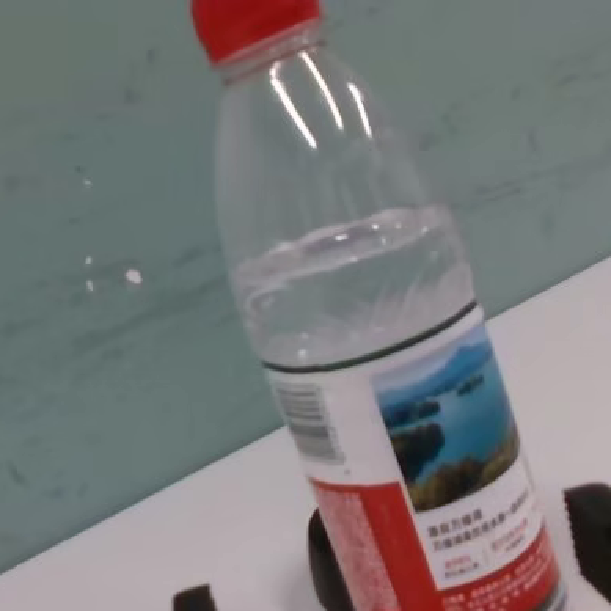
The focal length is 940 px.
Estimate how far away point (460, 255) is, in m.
0.25
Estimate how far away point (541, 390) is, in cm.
50.5
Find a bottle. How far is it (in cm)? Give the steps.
Pixel: (347, 266)
Edge pixels: (255, 349), (472, 284)
Apparent size = √((472 − 255)² + (349 − 284)²) = 227 px
Physical size ≈ 6.0 cm
Depth = focal length × physical size / apparent size = 940 × 6.0 / 227 = 24.8 cm
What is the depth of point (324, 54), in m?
0.25
